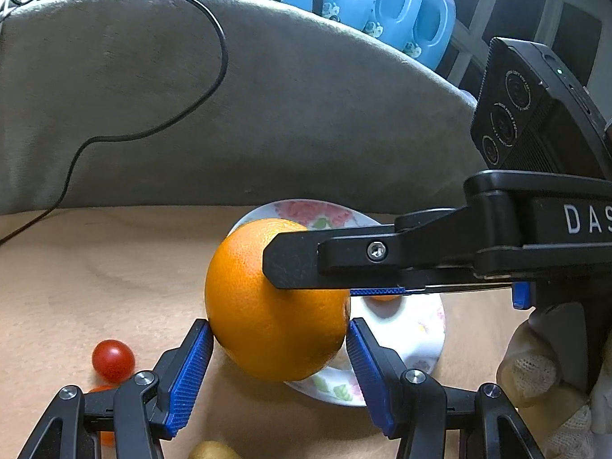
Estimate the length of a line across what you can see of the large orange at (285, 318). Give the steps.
Actual span ≈ 6.8 cm
Edge pixels: (228, 235), (320, 370)
Apparent span = √((320 - 228)² + (370 - 235)²) = 163 px
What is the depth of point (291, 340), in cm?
9.3
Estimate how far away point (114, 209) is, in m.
0.213
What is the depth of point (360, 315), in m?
0.205
